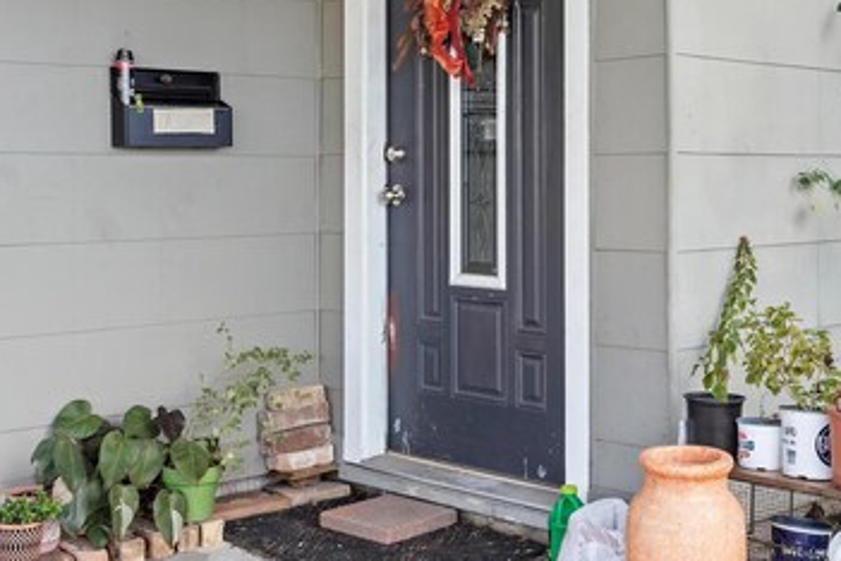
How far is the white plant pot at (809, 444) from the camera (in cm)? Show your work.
Edge pixels: (805, 408), (805, 480)
Actual size ≈ 17.2 cm
Size in the image = 480 − 408 = 72 px
Focal length ≈ 1290 px
Depth = focal length × actual size ÷ size in the image = 1290 × 17.2 ÷ 72 = 308.2 cm
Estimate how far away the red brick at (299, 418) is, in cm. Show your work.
Edge pixels: (260, 422), (329, 414)
Actual size ≈ 23.3 cm
Size in the image = √((329 − 260)² + (422 − 414)²) = 69 px
Depth = focal length × actual size ÷ size in the image = 1290 × 23.3 ÷ 69 = 435.6 cm
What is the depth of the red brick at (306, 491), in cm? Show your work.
Edge pixels: (279, 496), (351, 486)
Actual size ≈ 23.6 cm
Size in the image = √((351 − 279)² + (496 − 486)²) = 73 px
Depth = focal length × actual size ÷ size in the image = 1290 × 23.6 ÷ 73 = 417.0 cm
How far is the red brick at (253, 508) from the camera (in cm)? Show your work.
Edge pixels: (214, 515), (289, 500)
Actual size ≈ 24.5 cm
Size in the image = √((289 − 214)² + (515 − 500)²) = 76 px
Depth = focal length × actual size ÷ size in the image = 1290 × 24.5 ÷ 76 = 415.9 cm
